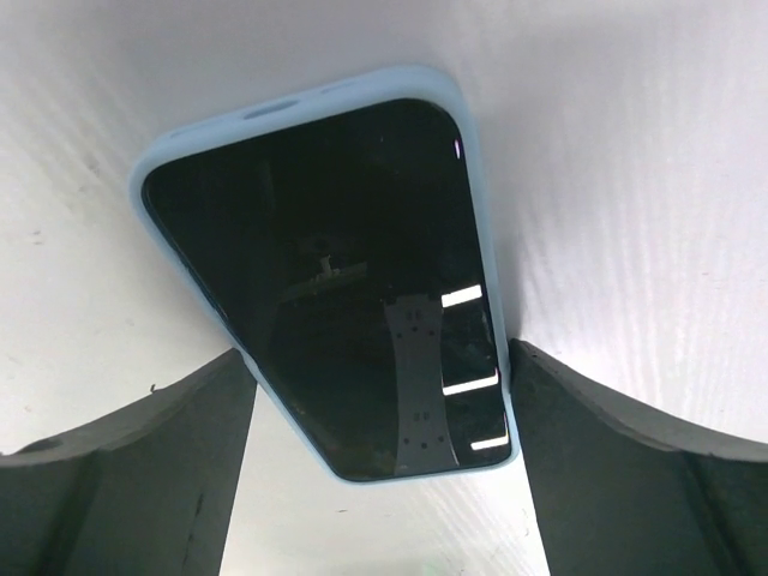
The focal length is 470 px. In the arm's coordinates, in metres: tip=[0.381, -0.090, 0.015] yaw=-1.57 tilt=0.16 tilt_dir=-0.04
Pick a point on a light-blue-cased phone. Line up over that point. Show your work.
Light-blue-cased phone: at (324, 276)
Spot straight below the gripper: (381, 349)
Error right in the picture: about -0.014 m
Error up in the picture: about 0.039 m
Picture right, in the arm's axes = (cos(yaw), sin(yaw)) = (cos(-1.57), sin(-1.57)) = (0.001, -1.000)
Picture up, in the arm's axes = (-sin(yaw), cos(yaw)) = (1.000, 0.001)
Move = error right * picture right + error up * picture up = -0.014 * (0.001, -1.000) + 0.039 * (1.000, 0.001) = (0.039, 0.014) m
New position = tip + move = (0.381, -0.090) + (0.039, 0.014) = (0.420, -0.076) m
Distance to move = sqrt(0.039^2 + 0.014^2) = 0.041 m
Lined up before moving (within 0.02 m)? 0.041 >= 0.02, so no
